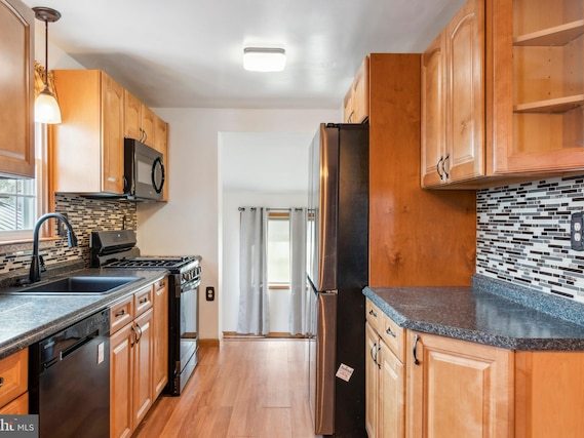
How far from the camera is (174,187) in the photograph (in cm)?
348

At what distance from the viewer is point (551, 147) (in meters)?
1.31

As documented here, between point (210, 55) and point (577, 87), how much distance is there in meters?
2.02

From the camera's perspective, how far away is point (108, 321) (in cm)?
166

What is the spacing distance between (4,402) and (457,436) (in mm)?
1500

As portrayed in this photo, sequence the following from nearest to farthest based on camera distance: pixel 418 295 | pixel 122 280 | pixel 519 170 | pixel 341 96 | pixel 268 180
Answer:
pixel 519 170 → pixel 418 295 → pixel 122 280 → pixel 341 96 → pixel 268 180

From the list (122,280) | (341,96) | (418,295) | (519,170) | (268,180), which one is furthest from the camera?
(268,180)

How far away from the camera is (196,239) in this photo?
3469mm

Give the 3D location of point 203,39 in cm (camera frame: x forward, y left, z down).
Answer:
(217, 53, -109)

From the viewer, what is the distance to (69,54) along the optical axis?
2396 millimetres

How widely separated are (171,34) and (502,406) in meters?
2.40

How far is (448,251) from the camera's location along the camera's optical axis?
1999 millimetres

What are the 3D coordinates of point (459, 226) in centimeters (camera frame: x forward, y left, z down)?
(200, -94, 4)

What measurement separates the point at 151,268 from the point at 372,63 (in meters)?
1.96

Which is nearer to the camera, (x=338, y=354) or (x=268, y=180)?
(x=338, y=354)

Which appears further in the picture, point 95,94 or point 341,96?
point 341,96

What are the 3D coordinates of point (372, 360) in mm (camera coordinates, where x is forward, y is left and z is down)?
(1849, -416, 735)

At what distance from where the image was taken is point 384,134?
1980mm

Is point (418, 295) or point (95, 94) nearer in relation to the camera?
point (418, 295)

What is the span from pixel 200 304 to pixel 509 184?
110 inches

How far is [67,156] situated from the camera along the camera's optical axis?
2.24 metres

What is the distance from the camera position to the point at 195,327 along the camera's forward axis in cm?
303

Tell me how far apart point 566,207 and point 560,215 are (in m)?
0.04
